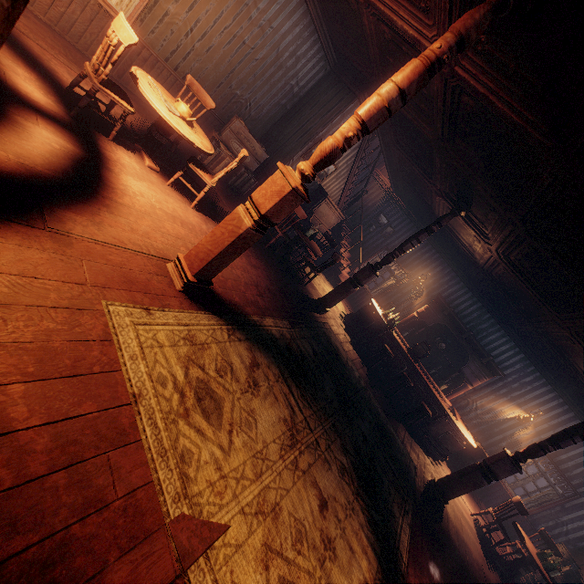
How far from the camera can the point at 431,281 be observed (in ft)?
35.6

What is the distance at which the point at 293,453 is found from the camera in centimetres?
298

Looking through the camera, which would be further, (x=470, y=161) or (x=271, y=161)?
(x=271, y=161)

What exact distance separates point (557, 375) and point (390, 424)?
238 inches

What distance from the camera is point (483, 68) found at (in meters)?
3.25

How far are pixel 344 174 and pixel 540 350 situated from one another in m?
7.79

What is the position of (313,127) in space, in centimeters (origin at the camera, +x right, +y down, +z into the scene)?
(56, -428, 759)

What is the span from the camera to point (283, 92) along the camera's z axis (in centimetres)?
746

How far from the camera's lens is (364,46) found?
546 cm

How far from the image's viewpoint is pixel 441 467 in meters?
7.71

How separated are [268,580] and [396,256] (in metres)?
6.03

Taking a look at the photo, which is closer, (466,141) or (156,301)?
(156,301)

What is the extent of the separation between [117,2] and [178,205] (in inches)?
139

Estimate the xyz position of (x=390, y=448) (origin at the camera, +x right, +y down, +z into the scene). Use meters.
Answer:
(1.79, 2.85, 5.32)

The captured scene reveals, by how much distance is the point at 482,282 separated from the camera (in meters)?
9.02

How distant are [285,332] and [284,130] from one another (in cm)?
602

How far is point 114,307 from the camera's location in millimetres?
2297

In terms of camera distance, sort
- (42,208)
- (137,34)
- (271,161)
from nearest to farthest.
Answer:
1. (42,208)
2. (137,34)
3. (271,161)

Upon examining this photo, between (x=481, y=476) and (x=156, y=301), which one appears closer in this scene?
(x=156, y=301)

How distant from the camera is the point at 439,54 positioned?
2361 millimetres

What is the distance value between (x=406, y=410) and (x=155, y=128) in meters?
8.57

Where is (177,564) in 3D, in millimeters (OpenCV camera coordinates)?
(-635, 1509, 1618)

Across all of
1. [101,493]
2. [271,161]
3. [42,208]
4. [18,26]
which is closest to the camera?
[101,493]
